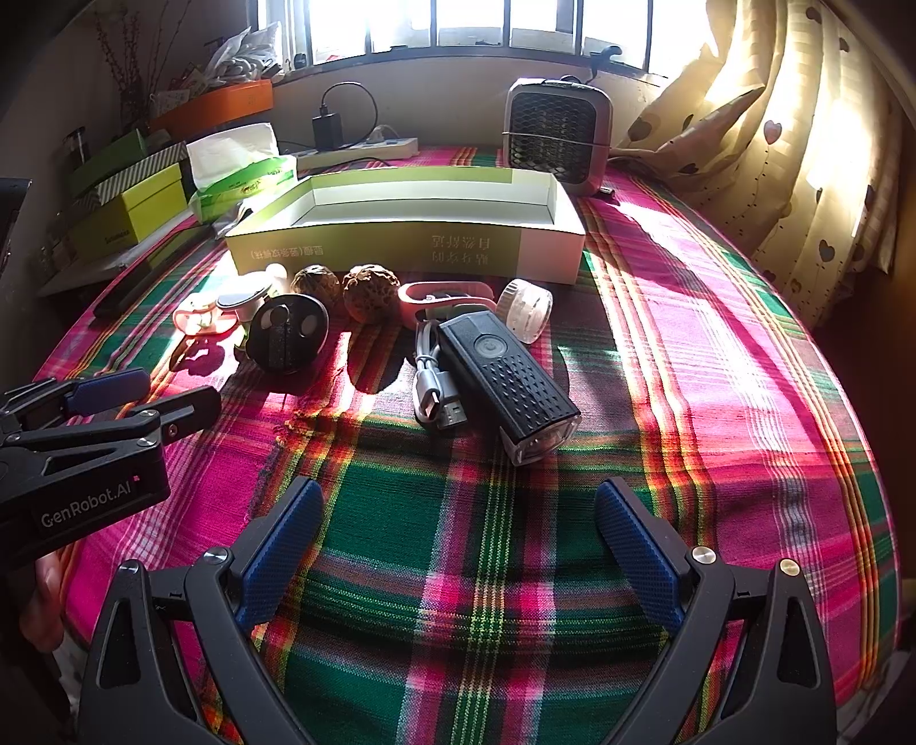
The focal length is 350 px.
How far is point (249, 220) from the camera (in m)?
0.219
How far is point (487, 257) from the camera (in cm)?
19.8
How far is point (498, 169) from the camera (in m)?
0.278
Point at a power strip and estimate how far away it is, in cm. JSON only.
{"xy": [367, 151], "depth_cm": 46.1}
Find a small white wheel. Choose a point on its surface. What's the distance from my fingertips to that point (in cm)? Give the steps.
Where the fingertips would meet: pixel (457, 481), depth: about 12.9 cm
Small white wheel: pixel (525, 310), depth: about 15.4 cm
Ahead = object depth - fingertip depth = 15.4 - 12.9 = 2.5 cm
Right of the fingertips: about 3.1 cm
Down from the fingertips: about -7.0 cm
Distance = sqrt(ahead^2 + right^2 + down^2) = sqrt(2.5^2 + 3.1^2 + (-7.0)^2) = 8.1 cm
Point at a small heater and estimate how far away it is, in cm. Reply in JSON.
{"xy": [559, 132], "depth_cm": 28.6}
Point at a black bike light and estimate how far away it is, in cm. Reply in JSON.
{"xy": [510, 384], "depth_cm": 12.2}
